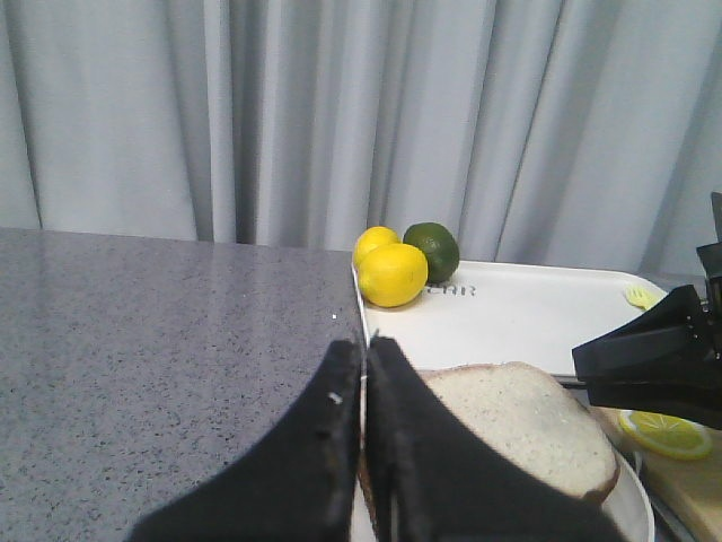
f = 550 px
- the surface at (591, 326) depth value: 58 centimeters
- the surface at (86, 434) depth value: 36 centimeters
- the surface at (519, 191) depth value: 74 centimeters
- the surface at (683, 496) depth value: 33 centimeters
- the surface at (702, 107) depth value: 74 centimeters
- the surface at (120, 375) depth value: 42 centimeters
